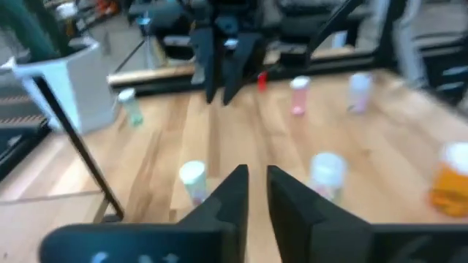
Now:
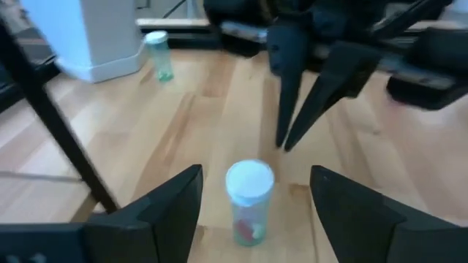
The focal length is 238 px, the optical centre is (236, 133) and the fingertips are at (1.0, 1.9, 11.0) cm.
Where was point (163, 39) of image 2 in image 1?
[132, 95]
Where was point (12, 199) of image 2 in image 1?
[57, 213]
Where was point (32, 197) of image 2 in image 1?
[68, 209]
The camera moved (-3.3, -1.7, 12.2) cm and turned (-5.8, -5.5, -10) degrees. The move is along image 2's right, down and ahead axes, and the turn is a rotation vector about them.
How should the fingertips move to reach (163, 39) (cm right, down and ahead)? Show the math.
Same point in image 1: (132, 95)
Lens distortion: small
Corrected for the turn = (132, 95) rotated by (5.8, 5.5, 10) degrees = (166, 56)
Parallax in y = 56 − 39 = 17 px
Pixels from centre = 56 − 133 = -77 px
Depth = (focal length × move down − pixels from centre × move ahead) ÷ parallax = (238 × (-1.7) − (-77) × 12.2) ÷ 17 = (-404.6 − (-939.4)) ÷ 17 = 534.8 ÷ 17 = 31.5 cm
Right of the camera = (x − centre x) × depth ÷ focal length = (163 − 236) × 31.5 ÷ 238 = -9.7 cm
Down from the camera = (y − centre y) × depth ÷ focal length = (39 − 133) × 31.5 ÷ 238 = -12.4 cm
Offset = (right, down, depth) − fingertips = (-9.7, -12.4, 31.5) − (1.0, 1.9, 11.0) = (-10.7, -14.3, 20.5) cm
Between the fingers? no
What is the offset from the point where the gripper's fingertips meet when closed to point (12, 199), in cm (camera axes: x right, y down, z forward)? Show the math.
Same point in image 1: (57, 213)
Lens distortion: small
Corrected for the turn = (57, 213) rotated by (5.8, 5.5, 10) degrees = (86, 156)
Parallax in x = 86 − 12 = 74 px
Pixels from centre = 86 − 236 = -150 px
Depth = (focal length × move right − pixels from centre × move ahead) ÷ parallax = (238 × (-3.3) − (-150) × 12.2) ÷ 74 = (-785.4 − (-1830)) ÷ 74 = 1044.6 ÷ 74 = 14.1 cm
Right of the camera ≈ -13.4 cm
Down from the camera ≈ 4.0 cm
Offset = (right, down, depth) − fingertips = (-13.4, 4.0, 14.1) − (1.0, 1.9, 11.0) = (-14.4, 2.1, 3.1) cm
Between the fingers? no
